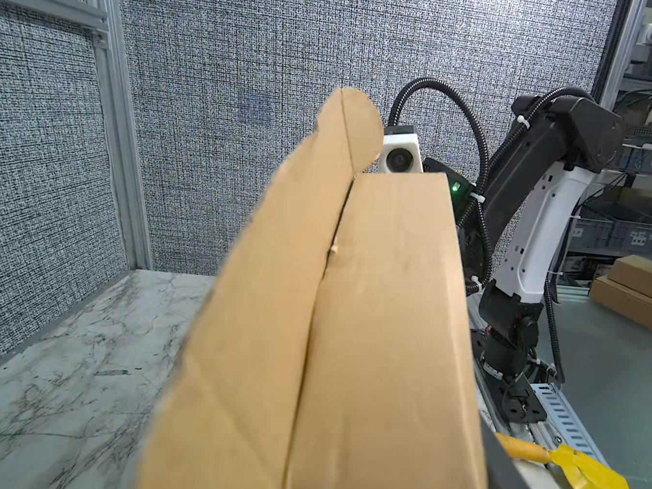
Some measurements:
[INFO] the surface at (566, 302) distance from lens: 73.3 centimetres
[INFO] the surface at (19, 265) depth from viewpoint: 62.2 centimetres
[INFO] point-to-point distance the surface at (566, 302)–the surface at (73, 217): 108.4 centimetres
[INFO] the surface at (32, 243) / the surface at (492, 91) distance: 91.0 centimetres
